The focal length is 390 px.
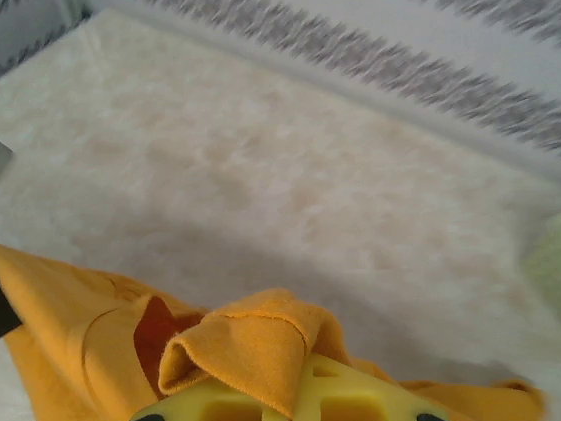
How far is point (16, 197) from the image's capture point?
1.541ft

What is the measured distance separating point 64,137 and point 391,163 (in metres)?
0.447

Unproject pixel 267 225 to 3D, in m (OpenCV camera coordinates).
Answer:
(-0.016, 0.018, 0.476)

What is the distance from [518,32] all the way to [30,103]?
646 mm

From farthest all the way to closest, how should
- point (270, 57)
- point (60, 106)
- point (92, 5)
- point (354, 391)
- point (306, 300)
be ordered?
point (92, 5)
point (270, 57)
point (60, 106)
point (306, 300)
point (354, 391)

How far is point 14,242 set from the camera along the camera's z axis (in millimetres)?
436

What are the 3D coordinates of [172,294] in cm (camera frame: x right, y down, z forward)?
(-11.5, 8.9, 41.6)

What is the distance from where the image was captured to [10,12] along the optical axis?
0.636 meters

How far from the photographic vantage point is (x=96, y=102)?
574 mm

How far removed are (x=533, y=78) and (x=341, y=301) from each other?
37.1cm

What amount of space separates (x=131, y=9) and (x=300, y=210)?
0.495 m

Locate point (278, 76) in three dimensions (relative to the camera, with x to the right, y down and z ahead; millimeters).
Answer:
(-3, -216, 643)

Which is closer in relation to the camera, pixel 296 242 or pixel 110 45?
pixel 296 242

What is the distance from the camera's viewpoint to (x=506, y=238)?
0.495 m

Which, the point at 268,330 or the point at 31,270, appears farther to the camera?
the point at 31,270

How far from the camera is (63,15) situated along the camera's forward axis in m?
0.720

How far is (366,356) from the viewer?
39.5 centimetres

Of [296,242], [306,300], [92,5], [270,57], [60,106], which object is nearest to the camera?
[306,300]

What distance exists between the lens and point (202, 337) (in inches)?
2.93

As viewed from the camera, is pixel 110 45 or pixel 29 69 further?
pixel 110 45

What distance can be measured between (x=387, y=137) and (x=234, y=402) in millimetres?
558

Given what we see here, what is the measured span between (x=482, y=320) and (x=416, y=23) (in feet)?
1.228

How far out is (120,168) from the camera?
0.508 m
